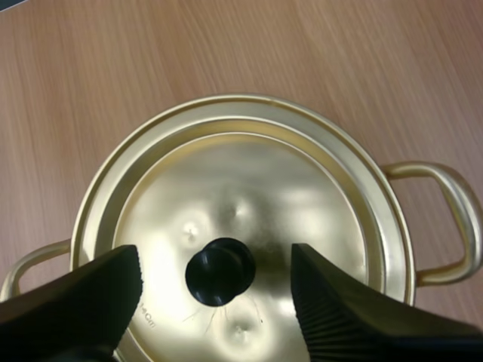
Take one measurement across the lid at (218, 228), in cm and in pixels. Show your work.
True size ≈ 17.2 cm
Edge pixels: (75, 228), (404, 228)
Size in the image = 404 - 75 = 329 px
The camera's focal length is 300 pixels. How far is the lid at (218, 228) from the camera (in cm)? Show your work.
Distance from the camera = focal length · true size / size in the image = 300 · 17.2 / 329 = 15.7 cm
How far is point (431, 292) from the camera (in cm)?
19.0
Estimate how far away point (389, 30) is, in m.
0.22
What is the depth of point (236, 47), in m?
0.24
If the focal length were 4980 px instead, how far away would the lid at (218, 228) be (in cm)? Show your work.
Distance from the camera = focal length · true size / size in the image = 4980 · 17.2 / 329 = 260.4 cm
